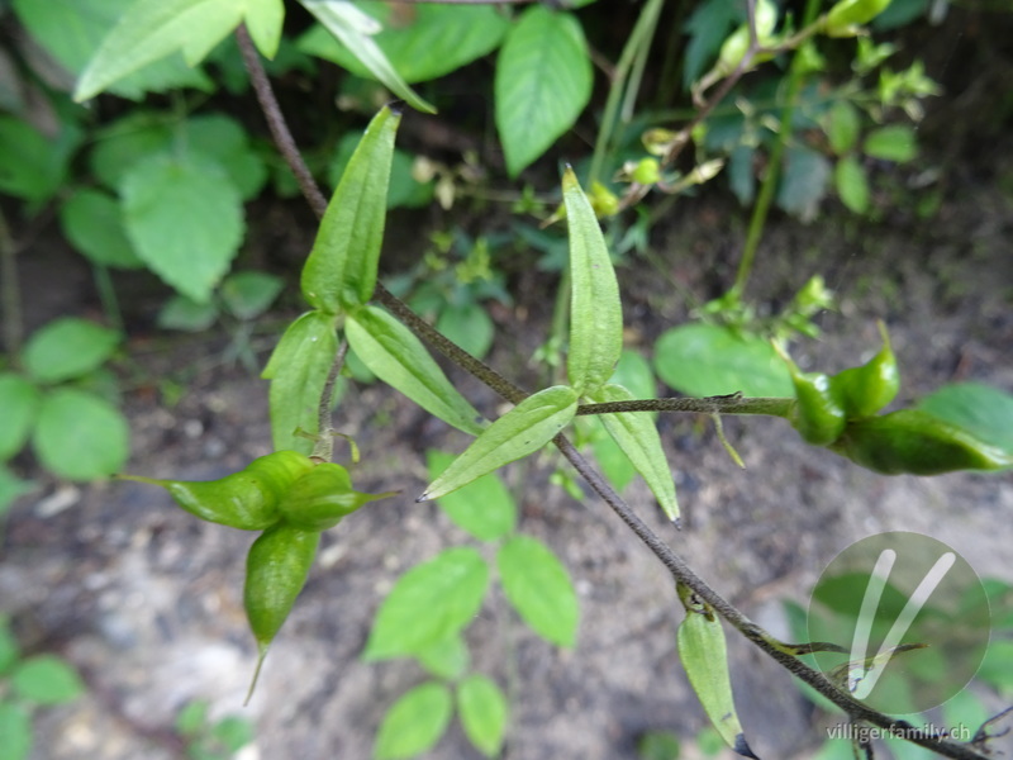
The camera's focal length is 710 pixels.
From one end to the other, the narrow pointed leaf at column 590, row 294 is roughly 3 centimetres.
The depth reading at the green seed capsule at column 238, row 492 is 7 centimetres.
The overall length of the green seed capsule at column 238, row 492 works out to 2 centimetres.
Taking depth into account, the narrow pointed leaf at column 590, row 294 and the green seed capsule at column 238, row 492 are 5 centimetres apart.
